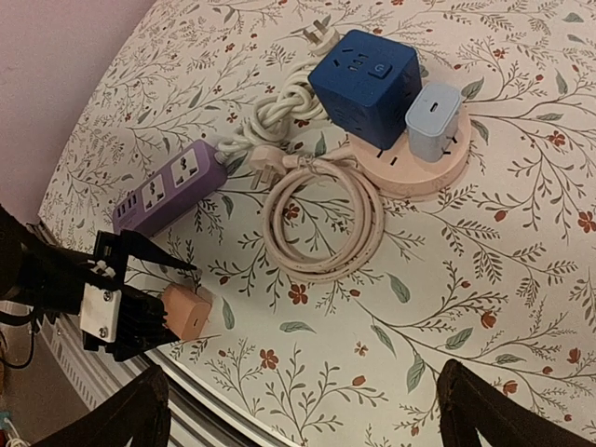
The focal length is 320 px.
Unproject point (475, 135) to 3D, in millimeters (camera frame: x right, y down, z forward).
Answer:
(150, -74, 237)

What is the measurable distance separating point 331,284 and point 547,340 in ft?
0.588

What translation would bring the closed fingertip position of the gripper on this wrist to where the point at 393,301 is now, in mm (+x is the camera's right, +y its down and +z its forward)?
(71, 8, 137)

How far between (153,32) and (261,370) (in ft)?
2.129

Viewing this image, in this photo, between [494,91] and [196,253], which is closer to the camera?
[494,91]

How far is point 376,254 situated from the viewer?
0.246m

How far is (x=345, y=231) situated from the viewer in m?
0.262

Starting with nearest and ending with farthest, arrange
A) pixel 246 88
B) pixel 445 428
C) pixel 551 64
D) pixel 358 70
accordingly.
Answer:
pixel 445 428 → pixel 358 70 → pixel 551 64 → pixel 246 88

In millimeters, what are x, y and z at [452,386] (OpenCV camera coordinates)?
(48, 51, 82)

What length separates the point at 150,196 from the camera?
1.068 ft

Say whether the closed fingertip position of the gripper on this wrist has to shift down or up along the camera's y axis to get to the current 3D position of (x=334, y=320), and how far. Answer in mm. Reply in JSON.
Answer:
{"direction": "down", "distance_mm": 26}

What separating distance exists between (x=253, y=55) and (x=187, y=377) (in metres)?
0.387

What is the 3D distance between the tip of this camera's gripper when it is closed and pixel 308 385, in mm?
165

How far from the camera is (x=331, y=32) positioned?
0.272 metres

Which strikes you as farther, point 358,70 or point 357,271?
point 357,271

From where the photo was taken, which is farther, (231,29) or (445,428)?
(231,29)

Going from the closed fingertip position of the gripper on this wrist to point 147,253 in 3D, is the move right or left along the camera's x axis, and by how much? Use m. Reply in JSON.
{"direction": "left", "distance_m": 0.131}

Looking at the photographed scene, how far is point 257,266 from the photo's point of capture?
28.5 centimetres

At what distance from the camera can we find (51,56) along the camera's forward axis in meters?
0.479

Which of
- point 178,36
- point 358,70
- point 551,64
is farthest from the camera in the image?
point 178,36

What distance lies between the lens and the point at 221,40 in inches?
16.26

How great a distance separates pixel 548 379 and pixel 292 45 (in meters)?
0.426

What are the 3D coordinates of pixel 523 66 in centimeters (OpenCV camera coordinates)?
(21.9, -15.1, 23.0)

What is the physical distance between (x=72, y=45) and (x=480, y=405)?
0.839m

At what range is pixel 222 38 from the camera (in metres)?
0.413

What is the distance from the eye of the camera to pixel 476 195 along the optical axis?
0.739 feet

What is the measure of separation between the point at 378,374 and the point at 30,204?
29.94 inches
